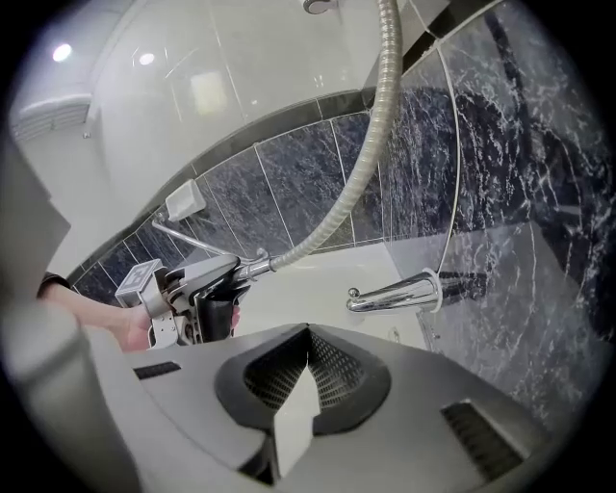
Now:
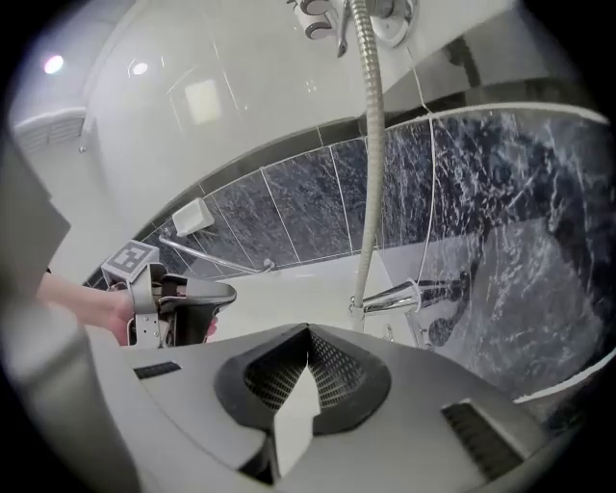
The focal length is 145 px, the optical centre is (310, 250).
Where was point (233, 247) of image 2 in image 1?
[225, 234]
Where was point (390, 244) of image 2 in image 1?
[399, 232]
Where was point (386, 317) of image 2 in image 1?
[393, 316]
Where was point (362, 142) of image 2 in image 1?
[367, 116]
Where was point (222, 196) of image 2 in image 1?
[214, 177]
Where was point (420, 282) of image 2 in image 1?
[440, 271]
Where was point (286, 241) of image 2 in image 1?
[280, 227]
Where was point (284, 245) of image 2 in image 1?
[278, 232]
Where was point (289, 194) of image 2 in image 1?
[284, 174]
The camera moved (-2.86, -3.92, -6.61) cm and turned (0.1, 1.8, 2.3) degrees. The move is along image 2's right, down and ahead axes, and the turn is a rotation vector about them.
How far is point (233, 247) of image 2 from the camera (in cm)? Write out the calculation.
Match in image 1: (225, 234)
Lens distortion: too large to triangulate
Depth ~ 61.9 cm
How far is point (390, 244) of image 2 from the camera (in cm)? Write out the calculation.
Match in image 1: (399, 232)
Lens distortion: too large to triangulate
Depth ~ 39.3 cm
